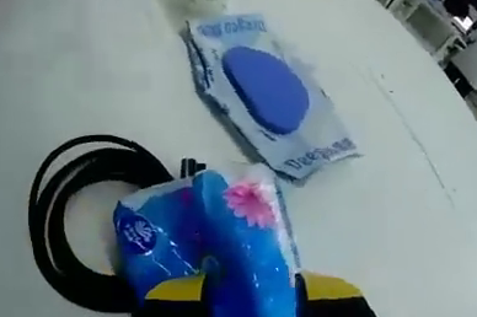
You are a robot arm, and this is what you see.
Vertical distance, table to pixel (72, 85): 0.0cm
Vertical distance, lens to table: 17.3cm
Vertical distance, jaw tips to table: 4.8cm
